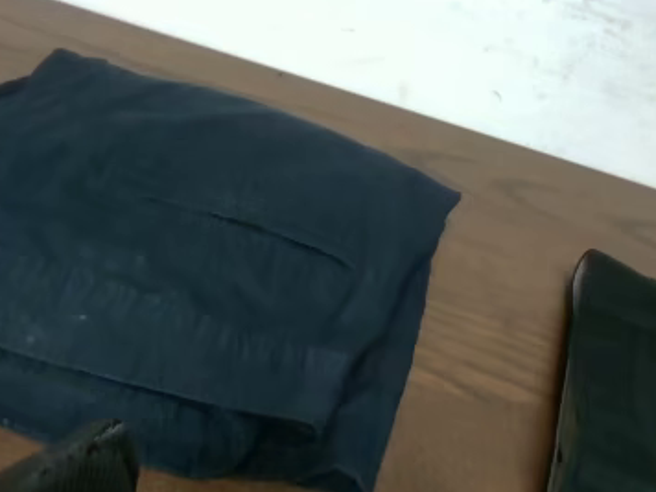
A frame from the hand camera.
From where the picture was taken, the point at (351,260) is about 32 cm away.
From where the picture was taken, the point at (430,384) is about 31 cm away.
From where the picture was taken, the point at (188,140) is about 35 cm away.
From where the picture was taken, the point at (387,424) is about 28 cm away.
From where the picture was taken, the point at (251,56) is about 60 cm away.
